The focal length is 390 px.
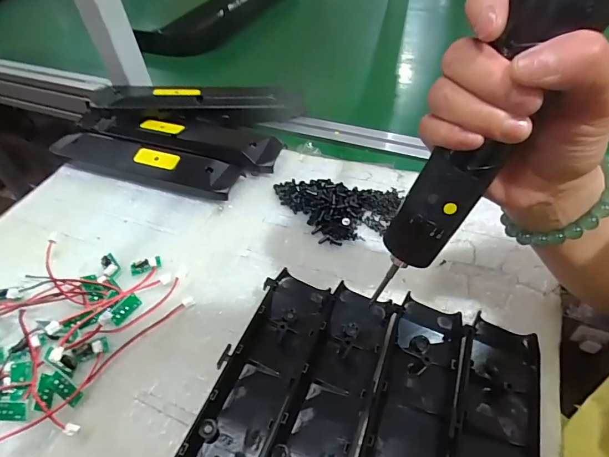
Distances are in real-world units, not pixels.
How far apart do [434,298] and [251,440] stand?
0.188 meters

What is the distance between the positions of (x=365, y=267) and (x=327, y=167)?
0.500 feet

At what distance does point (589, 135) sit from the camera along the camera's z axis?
0.179 meters

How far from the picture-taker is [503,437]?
266mm

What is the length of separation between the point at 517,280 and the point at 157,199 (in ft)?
1.283

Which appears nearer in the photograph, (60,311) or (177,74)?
(60,311)

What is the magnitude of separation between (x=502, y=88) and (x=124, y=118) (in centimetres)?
49.0

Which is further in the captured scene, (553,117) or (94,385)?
(94,385)

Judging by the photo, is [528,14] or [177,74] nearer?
[528,14]

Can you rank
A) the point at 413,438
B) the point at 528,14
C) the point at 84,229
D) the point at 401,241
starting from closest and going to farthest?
1. the point at 528,14
2. the point at 401,241
3. the point at 413,438
4. the point at 84,229

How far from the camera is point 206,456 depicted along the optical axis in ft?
0.887

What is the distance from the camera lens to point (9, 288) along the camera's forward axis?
1.245ft

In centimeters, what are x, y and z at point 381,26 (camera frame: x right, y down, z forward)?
(21.9, -57.5, 111.9)

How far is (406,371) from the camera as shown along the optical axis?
0.301 m

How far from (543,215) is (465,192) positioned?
0.212 ft

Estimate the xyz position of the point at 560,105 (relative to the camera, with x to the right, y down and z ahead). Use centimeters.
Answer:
(11.4, -5.5, 17.5)

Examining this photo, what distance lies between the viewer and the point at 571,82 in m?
0.157

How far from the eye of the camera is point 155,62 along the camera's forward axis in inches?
28.95

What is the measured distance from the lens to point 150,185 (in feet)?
1.550

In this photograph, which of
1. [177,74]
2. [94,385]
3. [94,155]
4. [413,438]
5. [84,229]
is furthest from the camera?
[177,74]

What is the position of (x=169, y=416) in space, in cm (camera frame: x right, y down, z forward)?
(-10.0, 14.0, 29.3)

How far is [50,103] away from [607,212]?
0.872 meters

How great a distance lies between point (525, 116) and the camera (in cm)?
17.1
